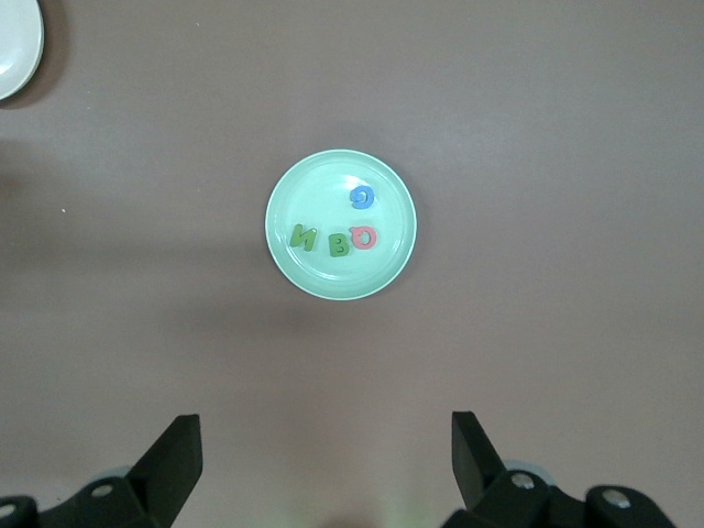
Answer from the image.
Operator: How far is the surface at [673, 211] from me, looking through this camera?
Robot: 565 millimetres
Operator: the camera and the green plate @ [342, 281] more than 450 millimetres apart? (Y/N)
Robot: Y
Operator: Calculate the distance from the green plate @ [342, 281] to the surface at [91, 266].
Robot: 358 millimetres
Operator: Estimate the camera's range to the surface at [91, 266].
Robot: 601 millimetres
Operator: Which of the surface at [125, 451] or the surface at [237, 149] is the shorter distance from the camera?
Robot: the surface at [237, 149]
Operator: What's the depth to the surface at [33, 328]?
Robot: 621 millimetres
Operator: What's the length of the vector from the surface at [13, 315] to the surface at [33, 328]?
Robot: 33 millimetres
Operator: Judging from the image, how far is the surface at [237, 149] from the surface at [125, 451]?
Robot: 493 millimetres
